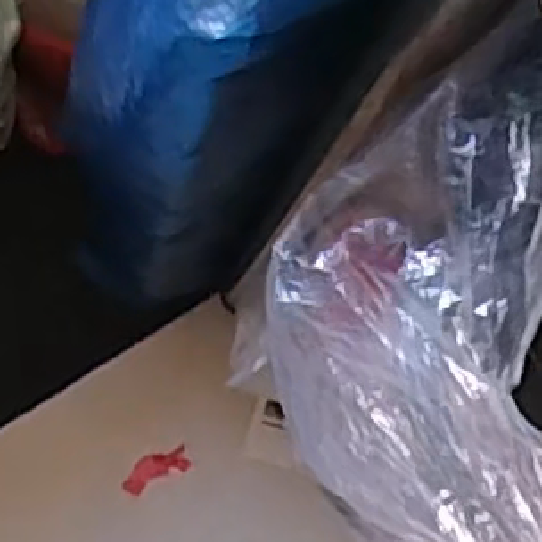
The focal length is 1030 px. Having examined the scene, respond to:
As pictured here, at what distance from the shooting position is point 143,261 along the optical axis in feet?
2.792

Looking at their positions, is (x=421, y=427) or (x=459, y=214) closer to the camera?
(x=421, y=427)

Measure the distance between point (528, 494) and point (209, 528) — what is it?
2.632 ft

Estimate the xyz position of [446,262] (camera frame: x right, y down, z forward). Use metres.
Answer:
(0.070, -0.003, 0.425)

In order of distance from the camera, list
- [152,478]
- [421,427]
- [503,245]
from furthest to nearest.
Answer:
[152,478] → [503,245] → [421,427]

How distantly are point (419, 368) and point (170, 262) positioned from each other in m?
0.487

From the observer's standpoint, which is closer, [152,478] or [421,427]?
[421,427]

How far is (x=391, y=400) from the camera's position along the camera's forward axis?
36.7 centimetres

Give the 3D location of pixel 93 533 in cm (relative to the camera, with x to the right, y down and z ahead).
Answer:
(-18.6, 27.7, 105.1)

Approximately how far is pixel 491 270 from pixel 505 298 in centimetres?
1.2

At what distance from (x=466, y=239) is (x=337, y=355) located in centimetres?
7.1

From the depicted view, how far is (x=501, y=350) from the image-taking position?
1.338ft

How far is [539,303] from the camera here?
41.5 centimetres

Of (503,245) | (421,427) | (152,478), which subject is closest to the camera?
(421,427)

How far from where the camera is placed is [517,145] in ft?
1.393

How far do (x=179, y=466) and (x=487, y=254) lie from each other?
0.682 meters

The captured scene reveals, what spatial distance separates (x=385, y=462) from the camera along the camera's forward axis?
0.362m

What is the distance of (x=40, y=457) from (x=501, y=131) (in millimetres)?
742

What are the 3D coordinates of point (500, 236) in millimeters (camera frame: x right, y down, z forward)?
(88, -13, 414)

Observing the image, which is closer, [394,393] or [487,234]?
[394,393]

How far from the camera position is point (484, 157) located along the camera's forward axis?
421 mm

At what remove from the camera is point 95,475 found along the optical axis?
1.064 meters

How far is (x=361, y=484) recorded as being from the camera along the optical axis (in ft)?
1.252
